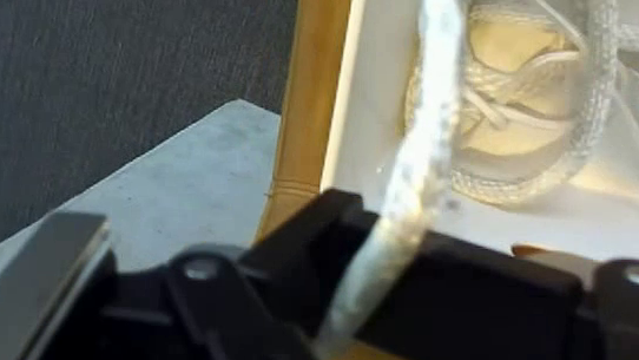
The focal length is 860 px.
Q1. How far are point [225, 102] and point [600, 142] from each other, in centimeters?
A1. 90.5 centimeters

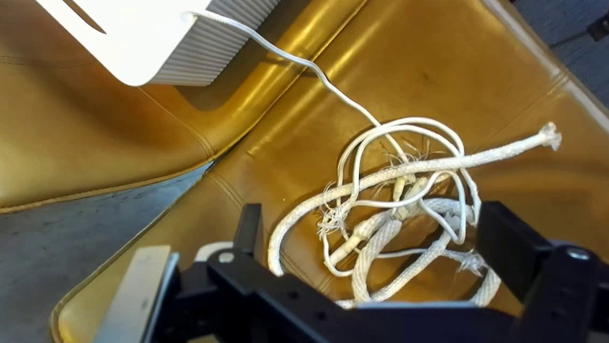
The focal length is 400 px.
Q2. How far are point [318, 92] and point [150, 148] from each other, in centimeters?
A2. 21.3 centimeters

